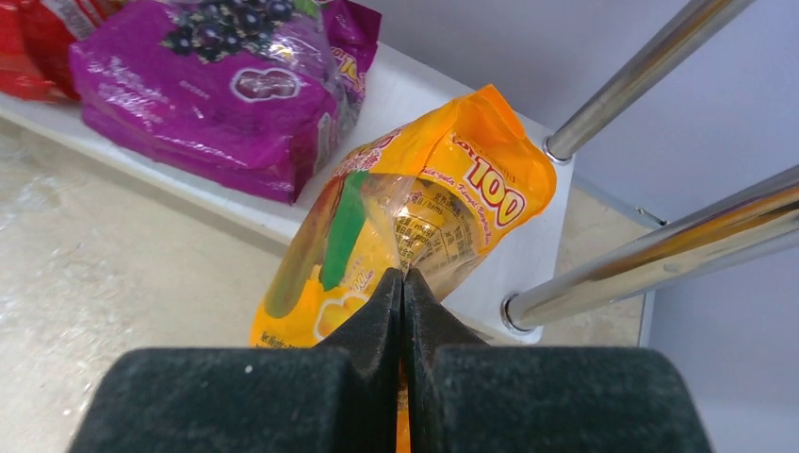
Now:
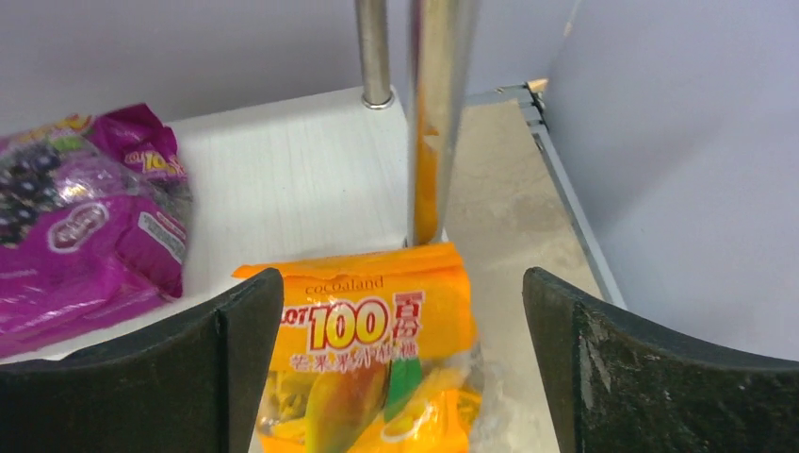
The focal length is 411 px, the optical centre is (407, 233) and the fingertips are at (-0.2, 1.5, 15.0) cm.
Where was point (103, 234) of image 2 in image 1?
[286, 108]
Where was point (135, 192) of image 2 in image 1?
[330, 90]
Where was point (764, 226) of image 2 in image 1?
out of view
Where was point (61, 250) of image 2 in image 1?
[238, 94]
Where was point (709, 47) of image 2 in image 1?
out of view
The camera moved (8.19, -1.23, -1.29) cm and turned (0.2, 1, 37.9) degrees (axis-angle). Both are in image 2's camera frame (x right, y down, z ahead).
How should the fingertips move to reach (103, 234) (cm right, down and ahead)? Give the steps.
In image 1: (286, 108)
Lens distortion: small
Without the rotation = (286, 108) rotated by (-0.2, -1, -37.9) degrees = (227, 212)
Disparity in x = 227 - 103 = 124 px
Pixels from centre = 227 - 407 = -180 px
Depth = (focal length * move right - pixels from centre * move ahead) / disparity = (411 * 8.19 - (-180) * (-1.29)) / 124 = (3366.09 - 232.2) / 124 = 3133.89 / 124 = 25.3 cm
Right of the camera ~ -19.0 cm
Down from the camera ~ 0.1 cm
From the fingertips = (right, down, depth) - fingertips = (-19.0, 0.1, 25.3) - (-0.2, 1.5, 15.0) = (-18.8, -1.4, 10.3) cm
Between the fingers? no
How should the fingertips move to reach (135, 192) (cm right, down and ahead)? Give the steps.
In image 1: (330, 90)
Lens distortion: small
Without the rotation = (330, 90) rotated by (-0.2, -1, -37.9) degrees = (252, 171)
Disparity in x = 252 - 135 = 117 px
Pixels from centre = 252 - 407 = -155 px
Depth = (focal length * move right - pixels from centre * move ahead) / disparity = (411 * 8.19 - (-155) * (-1.29)) / 117 = (3366.09 - 199.95) / 117 = 3166.14 / 117 = 27.1 cm
Right of the camera ~ -18.2 cm
Down from the camera ~ -2.7 cm
From the fingertips = (right, down, depth) - fingertips = (-18.2, -2.7, 27.1) - (-0.2, 1.5, 15.0) = (-18.0, -4.2, 12.1) cm
Between the fingers? no
